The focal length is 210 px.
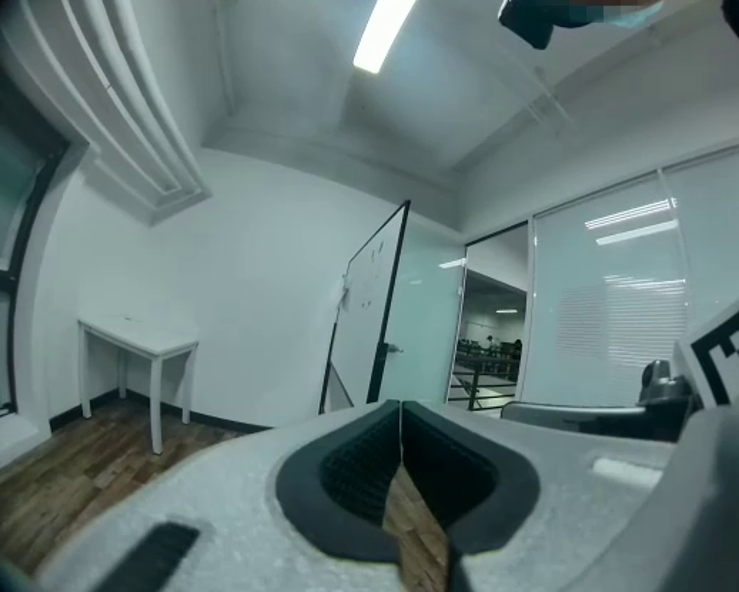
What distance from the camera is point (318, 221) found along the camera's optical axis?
6.631 feet

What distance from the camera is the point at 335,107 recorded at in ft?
6.574

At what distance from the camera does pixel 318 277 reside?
1979 mm

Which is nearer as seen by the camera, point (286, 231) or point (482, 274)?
point (286, 231)

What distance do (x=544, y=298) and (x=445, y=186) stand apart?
198.4 cm

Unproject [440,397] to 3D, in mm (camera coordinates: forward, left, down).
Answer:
(2161, -760, 1130)

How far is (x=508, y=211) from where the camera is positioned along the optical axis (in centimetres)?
193.8

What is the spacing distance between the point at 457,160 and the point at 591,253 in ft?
6.972

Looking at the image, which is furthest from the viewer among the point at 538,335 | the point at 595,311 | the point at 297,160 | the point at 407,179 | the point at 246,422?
the point at 407,179

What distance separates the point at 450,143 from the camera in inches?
87.69

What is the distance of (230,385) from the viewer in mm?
1694

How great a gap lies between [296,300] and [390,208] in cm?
135.4

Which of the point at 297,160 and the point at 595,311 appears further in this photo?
the point at 297,160

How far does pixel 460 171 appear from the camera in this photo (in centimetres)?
266.5

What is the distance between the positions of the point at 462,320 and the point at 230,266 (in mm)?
2556

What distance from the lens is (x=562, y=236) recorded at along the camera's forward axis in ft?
4.188

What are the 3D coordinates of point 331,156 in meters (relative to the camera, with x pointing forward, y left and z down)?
(2.205, 0.459, -1.573)

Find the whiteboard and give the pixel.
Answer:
(367, 315)
